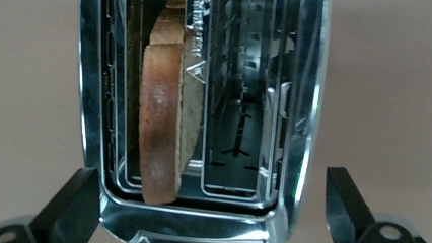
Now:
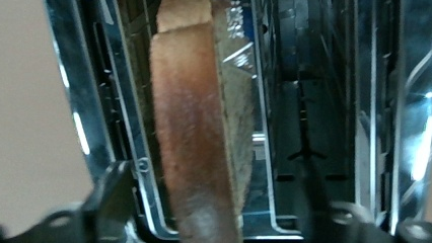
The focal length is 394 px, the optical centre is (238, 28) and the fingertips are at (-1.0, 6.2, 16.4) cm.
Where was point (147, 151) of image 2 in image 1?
[125, 122]
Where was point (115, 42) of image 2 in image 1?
[119, 46]
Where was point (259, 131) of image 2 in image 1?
[202, 123]
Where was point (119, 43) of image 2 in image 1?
[122, 47]
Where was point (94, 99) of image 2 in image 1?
[98, 81]
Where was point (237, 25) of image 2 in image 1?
[198, 48]
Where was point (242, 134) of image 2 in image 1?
[191, 123]
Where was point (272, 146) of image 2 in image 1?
[210, 135]
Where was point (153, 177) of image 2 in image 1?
[126, 143]
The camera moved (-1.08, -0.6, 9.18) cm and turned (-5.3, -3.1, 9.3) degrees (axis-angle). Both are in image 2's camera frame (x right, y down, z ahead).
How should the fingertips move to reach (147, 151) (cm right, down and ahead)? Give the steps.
In image 1: (125, 122)
Lens distortion: small
Corrected for the turn = (125, 122) rotated by (5.3, 3.1, -9.3) degrees = (163, 98)
Parallax in y = 98 - 151 = -53 px
Pixels from centre = 98 - 28 = 70 px
Depth = (focal length * move down - pixels from centre * move ahead) / parallax = (394 * (-0.6) - 70 * 9.18) / (-53) = (-236.4 - 642.6) / (-53) = -879 / (-53) = 16.6 cm
Right of the camera = (x - centre x) * depth / focal length = (147 - 238) * 16.6 / 394 = -3.8 cm
Down from the camera = (y - centre y) * depth / focal length = (151 - 28) * 16.6 / 394 = 5.2 cm
From the fingertips = (right, down, depth) - fingertips = (-3.8, 5.2, 16.6) - (-1.0, 6.2, 16.4) = (-2.8, -1.0, 0.2) cm
Would closing now pinch that exact spot? maybe
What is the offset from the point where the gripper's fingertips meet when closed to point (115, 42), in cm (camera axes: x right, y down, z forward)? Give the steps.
In image 1: (119, 46)
Lens distortion: small
Corrected for the turn = (119, 46) rotated by (5.3, 3.1, -9.3) degrees = (144, 27)
Parallax in x = 144 - 115 = 29 px
Pixels from centre = 144 - 238 = -94 px
Depth = (focal length * move right - pixels from centre * move ahead) / parallax = (394 * (-1.08) - (-94) * 9.18) / 29 = (-425.52 - (-862.92)) / 29 = 437.4 / 29 = 15.1 cm
Right of the camera = (x - centre x) * depth / focal length = (115 - 238) * 15.1 / 394 = -4.7 cm
Down from the camera = (y - centre y) * depth / focal length = (42 - 28) * 15.1 / 394 = 0.5 cm
From the fingertips = (right, down, depth) - fingertips = (-4.7, 0.5, 15.1) - (-1.0, 6.2, 16.4) = (-3.7, -5.7, -1.3) cm
Would closing now pinch that exact spot? no
